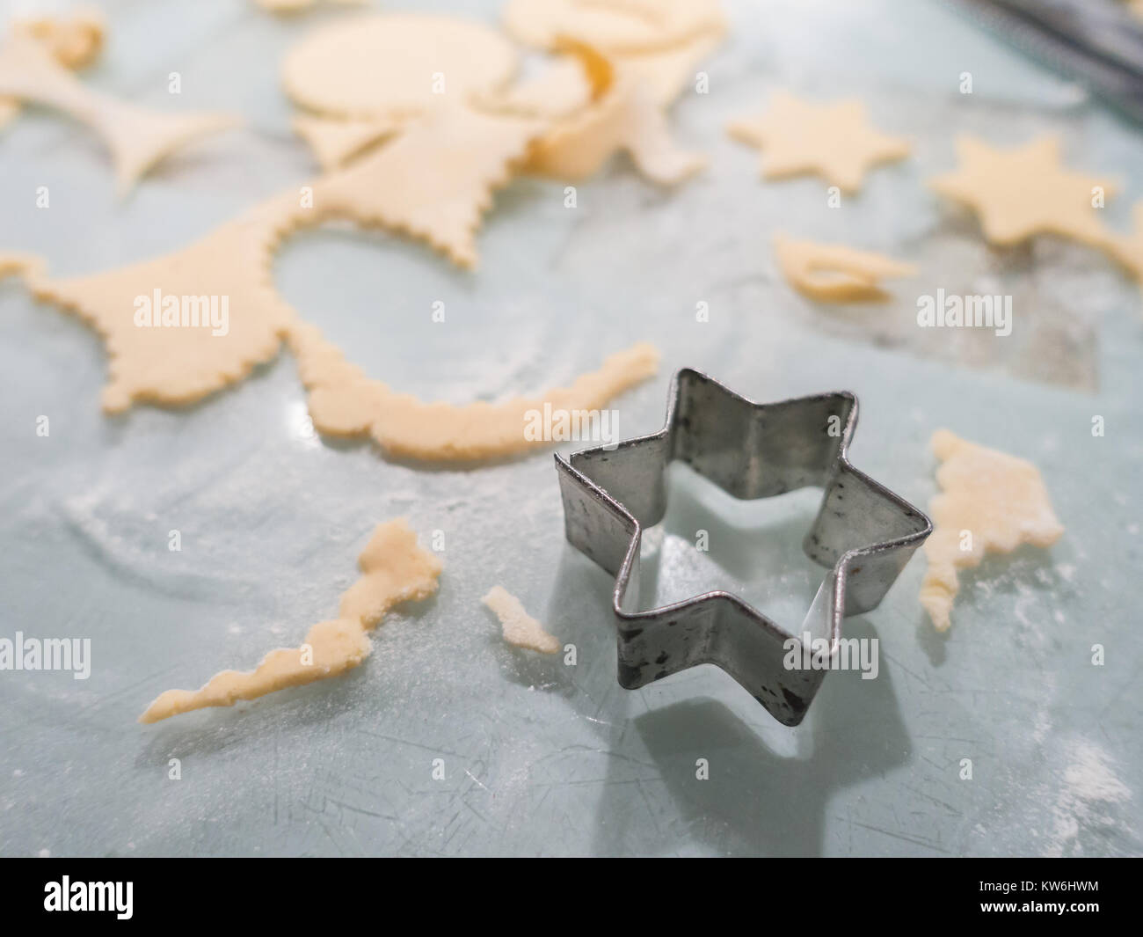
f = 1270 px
**Question:** How far should the jaws open to grab the metal cookie cutter seen at (741, 472)?
[A] 0.054 meters
[B] 0.114 meters
[C] 0.025 meters
**Answer:** [A]

**Question:** Of the two, the round dough circle seen at (395, 64) and the thin dough strip seen at (446, 420), which is closest to the camera?
[A] the thin dough strip
[B] the round dough circle
**Answer:** [A]

**Question:** I need the length of the round dough circle seen at (395, 64).
[A] 0.055 meters
[B] 0.166 meters
[C] 0.096 meters
**Answer:** [A]

**Question:** I want the one farther from the camera, the small dough star seen at (1025, 193) or the metal cookie cutter seen at (741, 472).
[A] the metal cookie cutter
[B] the small dough star
**Answer:** [B]

